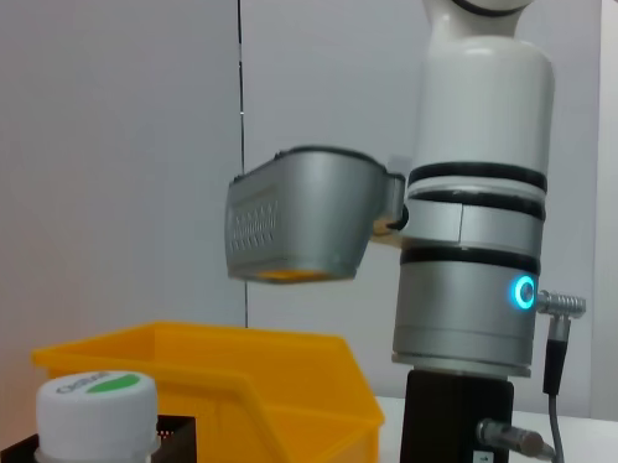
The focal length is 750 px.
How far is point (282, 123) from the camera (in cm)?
90.4
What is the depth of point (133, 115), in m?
0.730
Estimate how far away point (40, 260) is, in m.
0.621
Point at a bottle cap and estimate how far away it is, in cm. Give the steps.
Pixel: (94, 415)
Endpoints: (37, 415), (156, 415)
Apparent size = 156 - 37 = 119 px
Real size ≈ 3.2 cm
Depth = focal length × real size / apparent size = 750 × 3.2 / 119 = 20.2 cm
